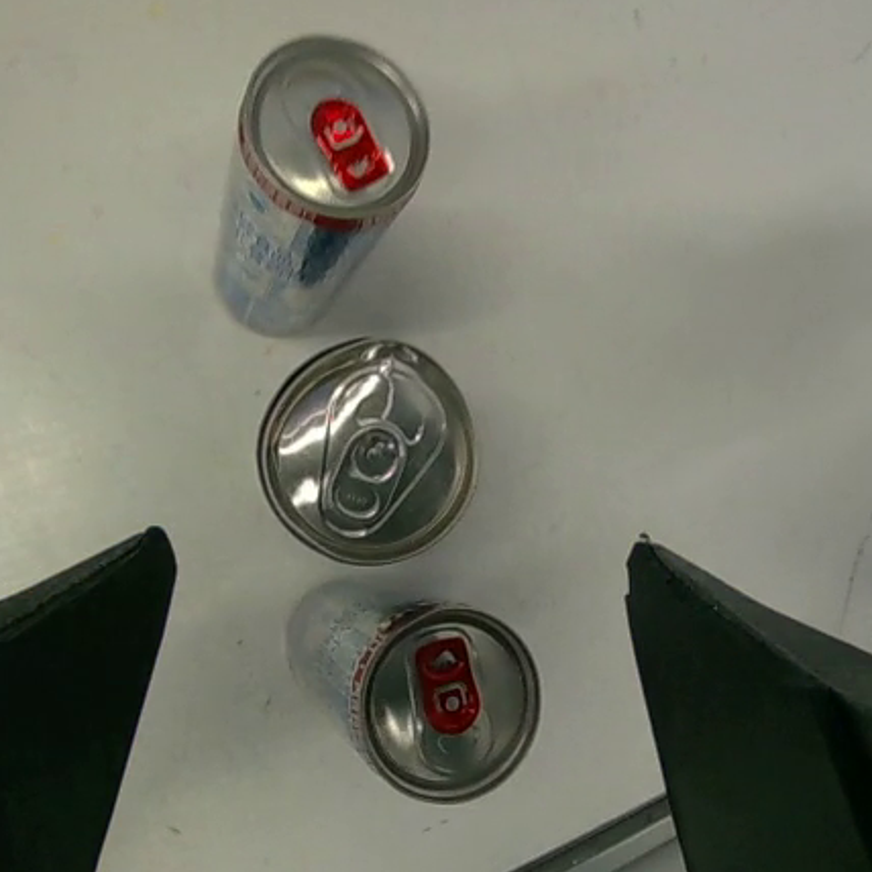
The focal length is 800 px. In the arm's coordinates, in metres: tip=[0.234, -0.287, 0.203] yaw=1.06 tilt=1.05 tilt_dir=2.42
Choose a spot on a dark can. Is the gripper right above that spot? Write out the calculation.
Dark can: at (367, 451)
Going straight down, the gripper lands at: (337, 557)
Error right in the picture ≈ 0.006 m
Error up in the picture ≈ 0.026 m
Picture right, in the arm's axes = (cos(yaw), sin(yaw)) = (cos(1.06), sin(1.06)) = (0.489, 0.872)
Picture up, in the arm's axes = (-sin(yaw), cos(yaw)) = (-0.872, 0.489)
Move = error right × picture right + error up × picture up = 0.006 × (0.489, 0.872) + 0.026 × (-0.872, 0.489) = (-0.020, 0.018) m
Target = tip + move = (0.234, -0.287) + (-0.020, 0.018) = (0.214, -0.269) m
Length of the move = √((-0.020)² + 0.018²) = 0.027 m
Lined up (within 0.02 m)? 0.027 ≥ 0.02, so no
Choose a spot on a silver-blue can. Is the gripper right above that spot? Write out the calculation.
Silver-blue can: at (320, 172)
Going straight down, the gripper lands at: (337, 557)
Error right in the picture ≈ -0.005 m
Error up in the picture ≈ 0.104 m
Picture right, in the arm's axes = (cos(yaw), sin(yaw)) = (cos(1.06), sin(1.06)) = (0.489, 0.872)
Picture up, in the arm's axes = (-sin(yaw), cos(yaw)) = (-0.872, 0.489)
Move = error right × picture right + error up × picture up = -0.005 × (0.489, 0.872) + 0.104 × (-0.872, 0.489) = (-0.093, 0.046) m
Target = tip + move = (0.234, -0.287) + (-0.093, 0.046) = (0.141, -0.241) m
Length of the move = √((-0.093)² + 0.046²) = 0.104 m
Lined up (within 0.02 m)? 0.104 ≥ 0.02, so no
